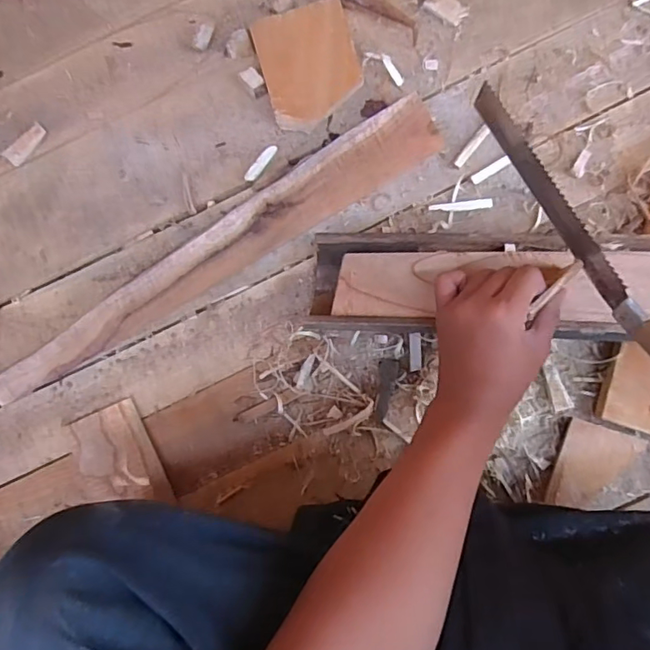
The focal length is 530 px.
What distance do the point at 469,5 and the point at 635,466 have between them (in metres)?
0.471

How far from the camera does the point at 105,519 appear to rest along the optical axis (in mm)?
309

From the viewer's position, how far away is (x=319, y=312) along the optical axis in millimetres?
510

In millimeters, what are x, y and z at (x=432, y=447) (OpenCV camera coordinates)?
(72, 83, 358)

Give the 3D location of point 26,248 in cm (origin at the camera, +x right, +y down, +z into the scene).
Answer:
(-30.4, -7.8, 52.2)

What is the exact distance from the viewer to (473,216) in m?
0.519

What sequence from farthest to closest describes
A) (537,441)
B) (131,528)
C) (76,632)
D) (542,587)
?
(537,441) > (542,587) > (131,528) > (76,632)

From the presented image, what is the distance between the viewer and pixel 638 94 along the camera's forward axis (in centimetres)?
52.2

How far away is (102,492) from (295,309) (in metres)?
0.257

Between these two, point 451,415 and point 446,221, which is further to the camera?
point 446,221

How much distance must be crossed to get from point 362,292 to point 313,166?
13.3 centimetres

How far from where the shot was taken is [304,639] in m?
0.282

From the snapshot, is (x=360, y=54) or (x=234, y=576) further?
(x=360, y=54)

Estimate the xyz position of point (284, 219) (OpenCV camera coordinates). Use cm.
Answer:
(-3.9, -10.0, 50.0)

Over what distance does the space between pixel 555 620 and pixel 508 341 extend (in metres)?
0.178

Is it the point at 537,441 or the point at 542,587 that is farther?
the point at 537,441

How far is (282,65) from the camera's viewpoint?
1.703ft

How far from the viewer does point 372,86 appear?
53.1 cm

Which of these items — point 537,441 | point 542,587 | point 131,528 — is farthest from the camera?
point 537,441

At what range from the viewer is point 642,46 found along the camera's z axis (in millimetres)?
524

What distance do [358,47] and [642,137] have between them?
288mm

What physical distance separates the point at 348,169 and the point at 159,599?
386 millimetres

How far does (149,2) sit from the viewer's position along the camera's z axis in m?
0.545
